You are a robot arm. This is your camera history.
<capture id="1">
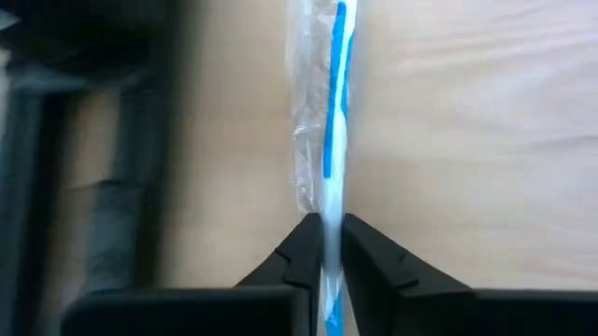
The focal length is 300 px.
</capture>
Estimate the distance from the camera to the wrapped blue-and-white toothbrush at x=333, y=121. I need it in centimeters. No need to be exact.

11 centimeters

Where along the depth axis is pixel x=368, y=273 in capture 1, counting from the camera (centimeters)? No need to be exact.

7 centimeters

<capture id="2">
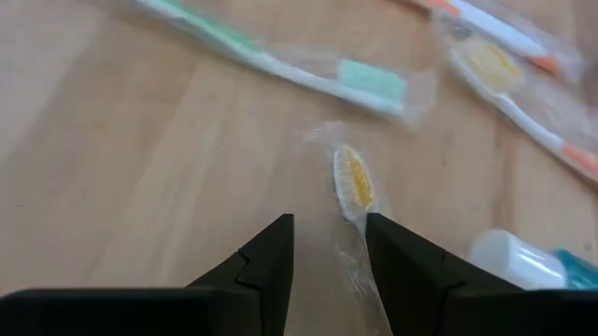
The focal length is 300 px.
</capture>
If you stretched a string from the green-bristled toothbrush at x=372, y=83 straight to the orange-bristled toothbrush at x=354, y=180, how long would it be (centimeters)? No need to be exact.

4 centimeters

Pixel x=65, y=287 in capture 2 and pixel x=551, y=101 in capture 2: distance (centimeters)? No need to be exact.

20 centimeters

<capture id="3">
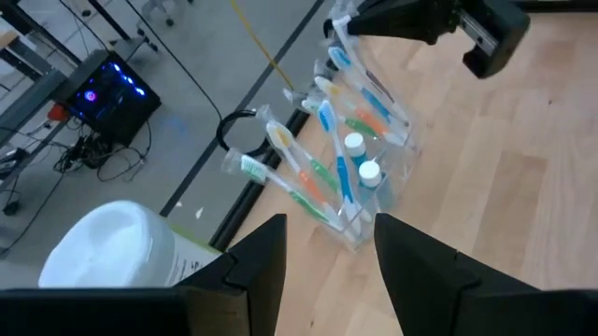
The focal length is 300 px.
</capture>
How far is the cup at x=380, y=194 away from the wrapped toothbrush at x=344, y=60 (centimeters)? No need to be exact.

16 centimeters

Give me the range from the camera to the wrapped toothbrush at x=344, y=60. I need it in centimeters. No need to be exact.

34 centimeters

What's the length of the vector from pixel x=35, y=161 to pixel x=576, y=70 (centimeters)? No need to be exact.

329 centimeters

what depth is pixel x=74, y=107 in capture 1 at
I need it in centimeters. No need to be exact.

13 centimeters

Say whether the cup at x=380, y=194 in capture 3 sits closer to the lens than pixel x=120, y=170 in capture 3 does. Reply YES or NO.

YES

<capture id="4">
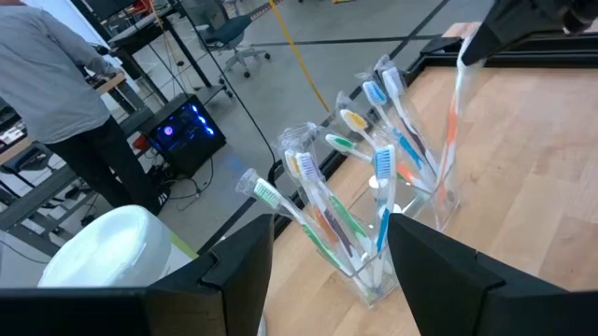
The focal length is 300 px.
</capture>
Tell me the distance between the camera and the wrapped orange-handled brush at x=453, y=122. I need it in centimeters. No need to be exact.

32 centimeters

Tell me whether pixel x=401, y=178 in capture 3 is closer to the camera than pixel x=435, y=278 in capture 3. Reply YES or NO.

NO

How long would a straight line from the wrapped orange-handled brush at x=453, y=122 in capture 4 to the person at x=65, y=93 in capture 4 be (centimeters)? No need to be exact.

200 centimeters

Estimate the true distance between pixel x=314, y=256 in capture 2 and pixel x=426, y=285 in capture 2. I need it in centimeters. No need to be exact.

4 centimeters

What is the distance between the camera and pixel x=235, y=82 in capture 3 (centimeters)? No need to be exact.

212 centimeters

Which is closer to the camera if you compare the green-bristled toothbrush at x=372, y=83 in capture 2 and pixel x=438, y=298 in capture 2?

pixel x=438, y=298 in capture 2

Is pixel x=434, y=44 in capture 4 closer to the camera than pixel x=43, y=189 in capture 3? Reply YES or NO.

YES

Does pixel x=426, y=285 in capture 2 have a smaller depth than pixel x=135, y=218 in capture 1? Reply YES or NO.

YES

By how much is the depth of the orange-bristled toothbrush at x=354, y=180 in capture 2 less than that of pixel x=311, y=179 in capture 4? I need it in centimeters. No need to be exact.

17 centimeters

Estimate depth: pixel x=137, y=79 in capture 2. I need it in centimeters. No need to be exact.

11 centimeters

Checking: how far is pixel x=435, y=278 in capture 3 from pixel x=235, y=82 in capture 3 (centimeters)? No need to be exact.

220 centimeters

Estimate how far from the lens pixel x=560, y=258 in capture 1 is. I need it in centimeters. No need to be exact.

10 centimeters

